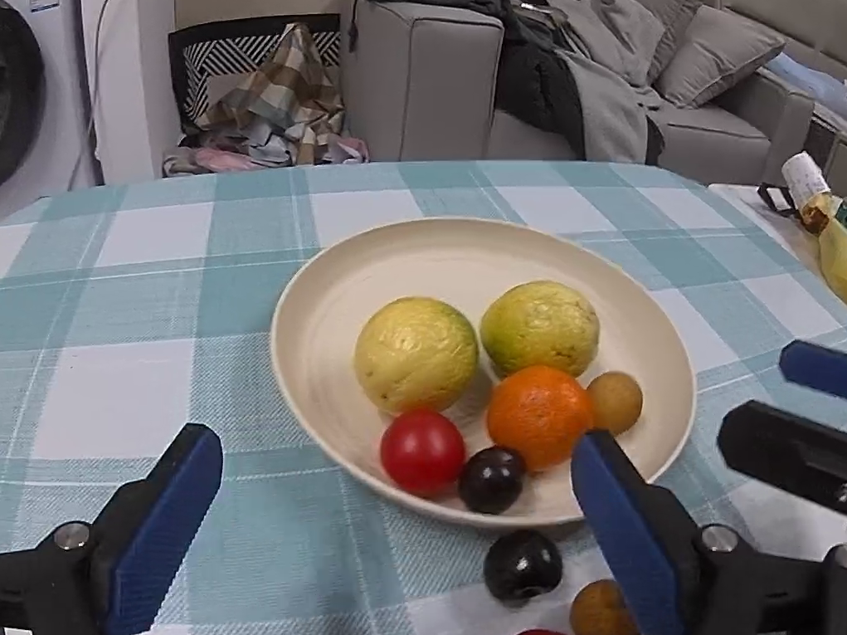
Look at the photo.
> Would shoving the laundry basket at pixel (260,88) rightward bring it closer to the middle of the picture?
yes
> Suppose the red tomato at pixel (421,450) stays put and the longan gets nudged away from it. Seen from the camera, does the longan slide right or left?
right
> After mirroring the image horizontally, which of the two has the larger x coordinate, the longan or the red tomato at pixel (421,450)?
the red tomato
